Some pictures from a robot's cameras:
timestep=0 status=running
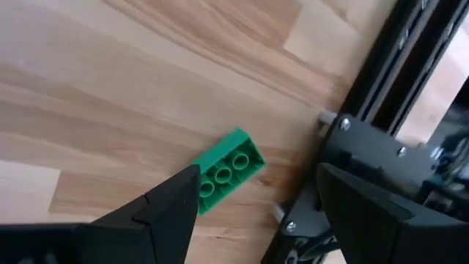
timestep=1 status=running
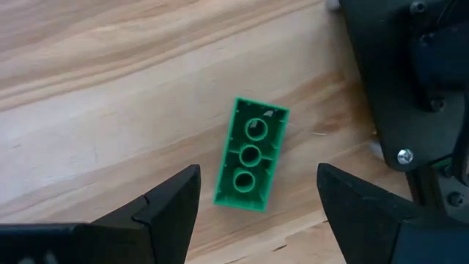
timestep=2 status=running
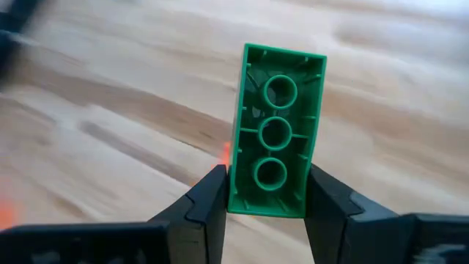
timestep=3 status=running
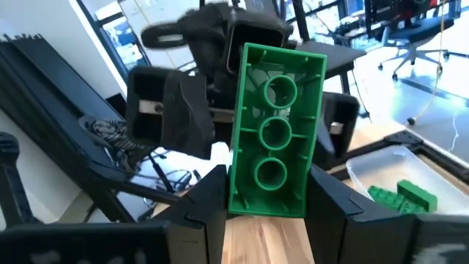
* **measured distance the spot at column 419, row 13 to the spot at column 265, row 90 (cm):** 261.9
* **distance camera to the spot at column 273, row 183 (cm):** 10.1
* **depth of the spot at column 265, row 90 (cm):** 9.6
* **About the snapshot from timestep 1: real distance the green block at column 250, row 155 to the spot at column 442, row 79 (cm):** 10.6
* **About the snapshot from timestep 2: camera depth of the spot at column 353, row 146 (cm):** 24.9
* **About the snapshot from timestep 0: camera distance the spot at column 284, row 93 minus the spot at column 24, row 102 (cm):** 7.3
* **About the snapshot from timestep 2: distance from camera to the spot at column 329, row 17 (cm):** 29.2
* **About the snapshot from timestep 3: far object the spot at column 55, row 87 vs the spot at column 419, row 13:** spot at column 55, row 87
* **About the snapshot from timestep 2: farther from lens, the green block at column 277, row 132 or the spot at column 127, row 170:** spot at column 127, row 170
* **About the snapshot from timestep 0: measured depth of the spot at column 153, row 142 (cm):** 17.3
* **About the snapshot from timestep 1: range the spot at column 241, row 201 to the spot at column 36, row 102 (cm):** 14.7
